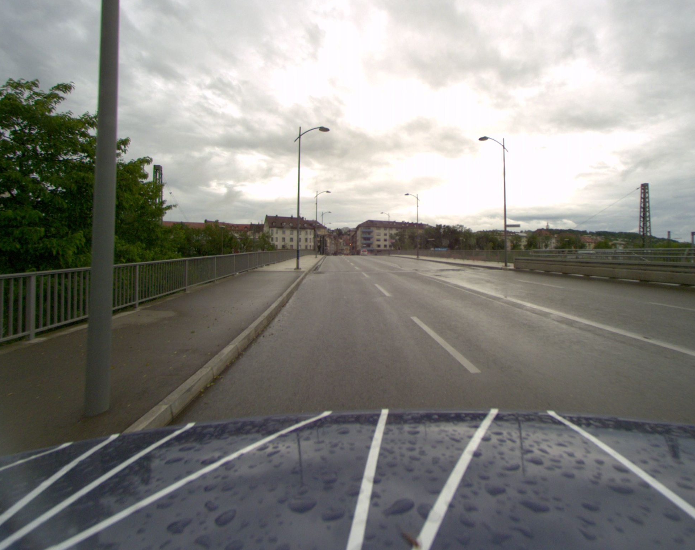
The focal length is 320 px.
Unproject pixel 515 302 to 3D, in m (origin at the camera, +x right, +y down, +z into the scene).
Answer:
(4.76, 0.78, 8.66)

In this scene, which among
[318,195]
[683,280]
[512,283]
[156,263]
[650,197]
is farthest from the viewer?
[318,195]

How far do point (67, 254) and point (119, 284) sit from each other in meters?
1.07

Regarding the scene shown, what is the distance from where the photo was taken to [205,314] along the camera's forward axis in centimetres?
789

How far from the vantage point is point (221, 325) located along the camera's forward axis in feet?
22.7

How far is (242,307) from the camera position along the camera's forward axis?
344 inches

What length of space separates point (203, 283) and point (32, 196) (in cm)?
591

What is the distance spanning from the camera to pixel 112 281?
731cm

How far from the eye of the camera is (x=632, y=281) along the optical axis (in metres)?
10.7

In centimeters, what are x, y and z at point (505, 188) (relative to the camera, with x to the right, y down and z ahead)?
(1057, -574, 2000)

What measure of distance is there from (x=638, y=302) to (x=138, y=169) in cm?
1288

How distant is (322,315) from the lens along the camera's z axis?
8.25m

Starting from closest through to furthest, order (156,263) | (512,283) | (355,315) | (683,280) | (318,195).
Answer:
1. (355,315)
2. (683,280)
3. (512,283)
4. (156,263)
5. (318,195)

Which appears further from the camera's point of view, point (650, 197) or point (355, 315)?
point (650, 197)

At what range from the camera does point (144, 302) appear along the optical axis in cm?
832

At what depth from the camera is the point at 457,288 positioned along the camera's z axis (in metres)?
11.6

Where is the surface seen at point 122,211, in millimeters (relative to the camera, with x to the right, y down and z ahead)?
(-4799, -1397, 7571)

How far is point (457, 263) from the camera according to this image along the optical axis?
2744cm

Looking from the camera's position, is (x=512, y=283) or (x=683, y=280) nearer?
(x=683, y=280)

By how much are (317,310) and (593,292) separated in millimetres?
8664

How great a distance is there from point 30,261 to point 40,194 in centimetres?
129

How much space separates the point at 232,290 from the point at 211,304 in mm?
2582

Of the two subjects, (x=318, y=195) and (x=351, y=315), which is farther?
(x=318, y=195)
